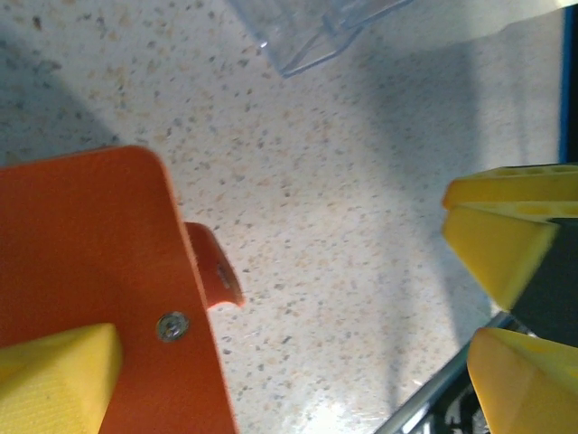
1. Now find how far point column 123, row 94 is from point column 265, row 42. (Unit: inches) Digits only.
2.7
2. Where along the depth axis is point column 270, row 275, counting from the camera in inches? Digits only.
6.6
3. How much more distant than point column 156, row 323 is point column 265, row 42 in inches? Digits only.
2.5
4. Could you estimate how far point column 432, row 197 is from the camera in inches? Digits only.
10.1
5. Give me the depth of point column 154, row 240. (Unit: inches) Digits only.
3.5
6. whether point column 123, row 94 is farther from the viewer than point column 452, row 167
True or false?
False.
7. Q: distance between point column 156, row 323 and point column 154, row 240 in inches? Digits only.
0.8
